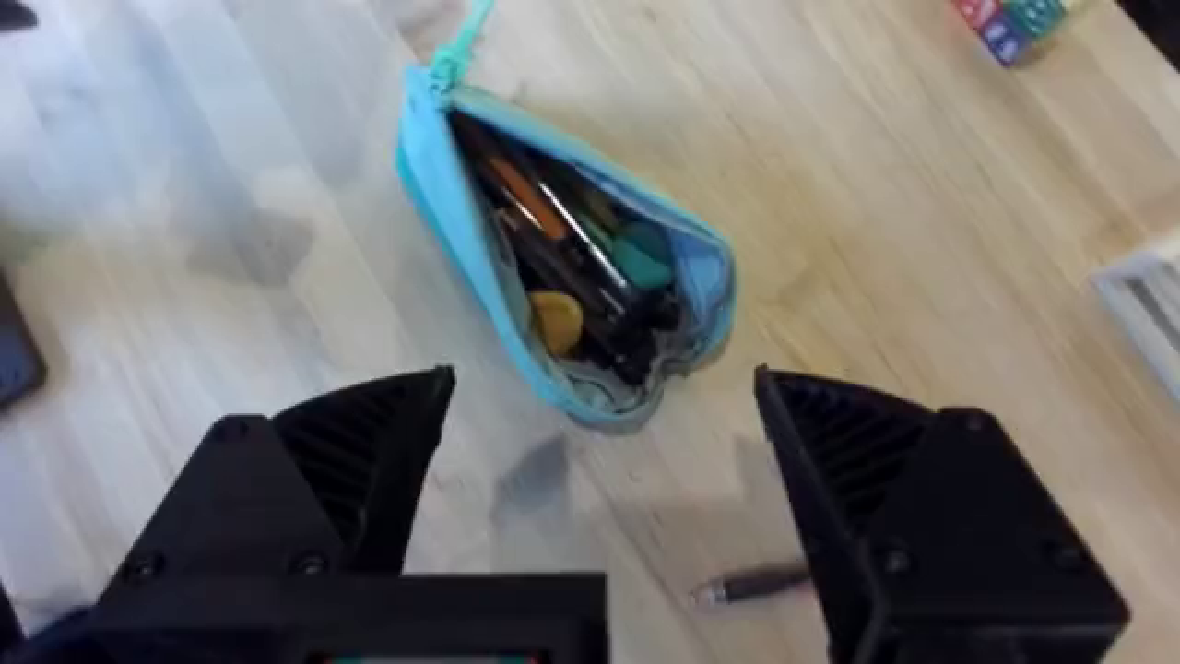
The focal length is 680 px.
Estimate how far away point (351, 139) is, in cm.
43.3
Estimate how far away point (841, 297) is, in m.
0.406
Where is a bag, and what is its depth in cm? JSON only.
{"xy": [583, 388], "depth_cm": 34.0}
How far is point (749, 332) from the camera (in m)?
0.403
